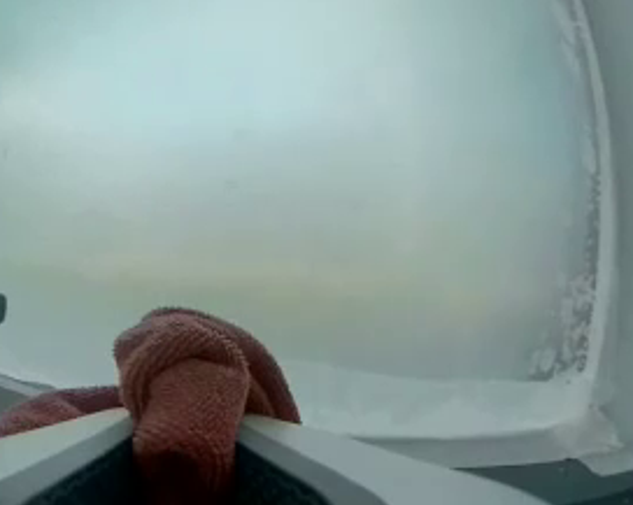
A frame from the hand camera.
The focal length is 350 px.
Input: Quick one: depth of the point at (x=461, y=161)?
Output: 6.2 inches.
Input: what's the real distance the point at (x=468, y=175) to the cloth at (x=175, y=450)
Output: 6.1 inches.
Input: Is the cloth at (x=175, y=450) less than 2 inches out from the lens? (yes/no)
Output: No.
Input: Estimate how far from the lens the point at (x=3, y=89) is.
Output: 5.0 inches.
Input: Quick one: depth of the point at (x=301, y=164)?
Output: 5.9 inches.
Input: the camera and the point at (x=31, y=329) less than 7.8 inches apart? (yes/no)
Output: Yes.
